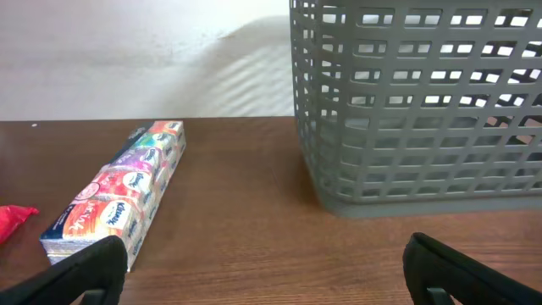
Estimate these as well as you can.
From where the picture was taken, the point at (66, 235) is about 249 millimeters away.
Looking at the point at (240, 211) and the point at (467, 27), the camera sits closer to the point at (467, 27).
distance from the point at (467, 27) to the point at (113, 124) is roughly 616 millimeters
